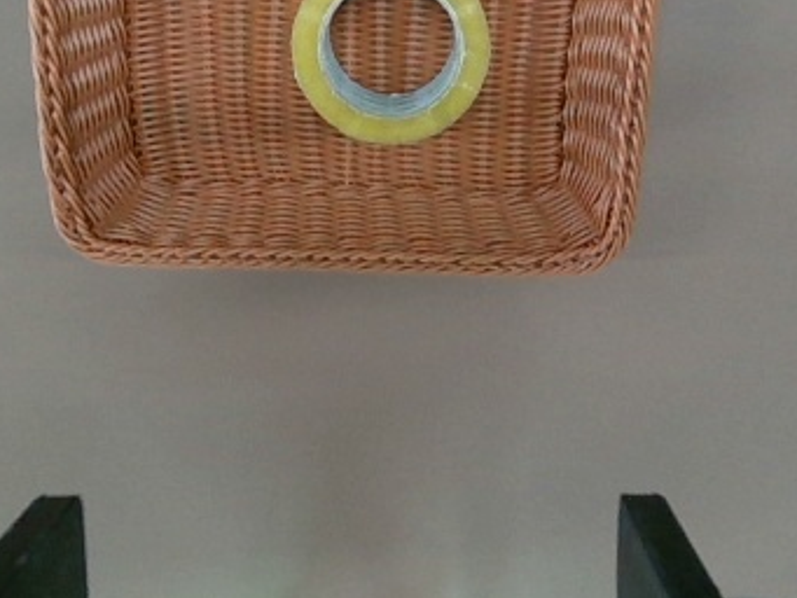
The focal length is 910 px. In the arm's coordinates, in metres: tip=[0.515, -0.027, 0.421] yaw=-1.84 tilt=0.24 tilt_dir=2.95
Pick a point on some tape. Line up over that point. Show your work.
Tape: at (391, 47)
Spot straight below the gripper: (380, 55)
Gap right in the image ≈ 0.006 m
Gap up in the image ≈ 0.005 m
Image right, in the arm's axes = (cos(yaw), sin(yaw)) = (cos(-1.84), sin(-1.84)) = (-0.266, -0.964)
Image up, in the arm's axes = (-sin(yaw), cos(yaw)) = (0.964, -0.266)
Move = gap right × image right + gap up × image up = 0.006 × (-0.266, -0.964) + 0.005 × (0.964, -0.266) = (0.003, -0.007) m
Goal = tip + move = (0.515, -0.027) + (0.003, -0.007) = (0.518, -0.034) m
Distance to move = √(0.003² + (-0.007)²) = 0.008 m
Lined up to begin with (within 0.02 m)? 0.008 < 0.02, so yes
